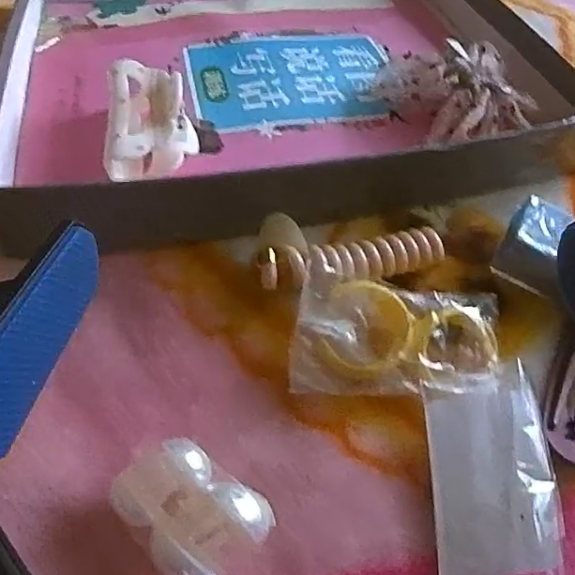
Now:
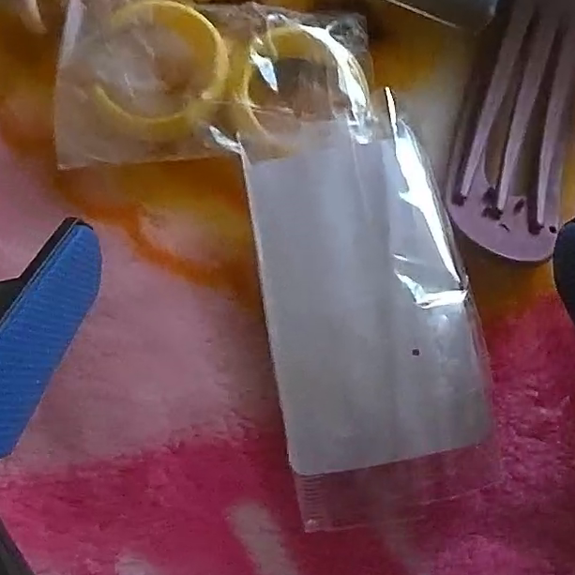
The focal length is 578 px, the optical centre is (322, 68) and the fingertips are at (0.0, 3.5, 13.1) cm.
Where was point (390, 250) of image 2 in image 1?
[513, 460]
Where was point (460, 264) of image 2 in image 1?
[551, 467]
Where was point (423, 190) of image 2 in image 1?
[534, 425]
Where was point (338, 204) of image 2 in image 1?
[484, 432]
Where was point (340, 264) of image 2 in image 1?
[484, 467]
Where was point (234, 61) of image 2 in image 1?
[418, 333]
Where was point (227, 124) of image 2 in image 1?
[412, 375]
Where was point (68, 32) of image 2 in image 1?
[302, 300]
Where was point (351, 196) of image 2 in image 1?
[491, 427]
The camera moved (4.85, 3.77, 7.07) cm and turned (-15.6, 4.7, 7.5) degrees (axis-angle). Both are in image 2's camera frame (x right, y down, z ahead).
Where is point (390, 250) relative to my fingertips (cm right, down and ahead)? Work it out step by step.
Match in image 1: (513, 460)
Lens distortion: too large to triangulate
Depth by eye ≈ 11.2 cm
Right of the camera ≈ 1.4 cm
Down from the camera ≈ 3.7 cm
Offset = (right, down, depth) - fingertips = (1.4, 3.7, 11.2) - (0.0, 3.5, 13.1) = (1.4, 0.2, -1.9) cm
Is that point where the fingertips would close? yes
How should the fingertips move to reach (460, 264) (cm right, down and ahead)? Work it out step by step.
Match in image 1: (551, 467)
Lens distortion: too large to triangulate
Depth by eye ≈ 11.2 cm
Right of the camera ≈ 2.8 cm
Down from the camera ≈ 4.1 cm
Offset = (right, down, depth) - fingertips = (2.8, 4.1, 11.2) - (0.0, 3.5, 13.1) = (2.8, 0.6, -1.9) cm
Is that point where the fingertips would close? maybe
